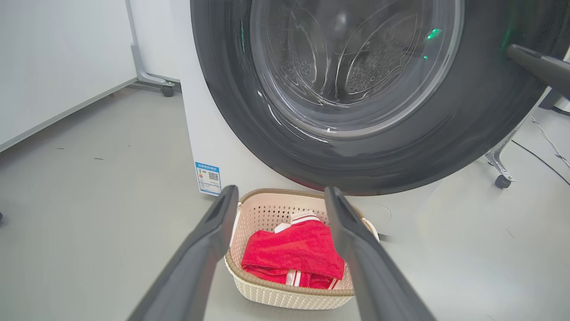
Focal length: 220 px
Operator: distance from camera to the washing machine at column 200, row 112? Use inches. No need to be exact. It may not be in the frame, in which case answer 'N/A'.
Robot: 17
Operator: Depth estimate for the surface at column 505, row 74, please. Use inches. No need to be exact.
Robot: 11
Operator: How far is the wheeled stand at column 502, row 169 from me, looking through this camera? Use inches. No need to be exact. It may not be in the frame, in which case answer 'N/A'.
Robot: 36
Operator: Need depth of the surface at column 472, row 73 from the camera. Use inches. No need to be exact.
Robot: 11
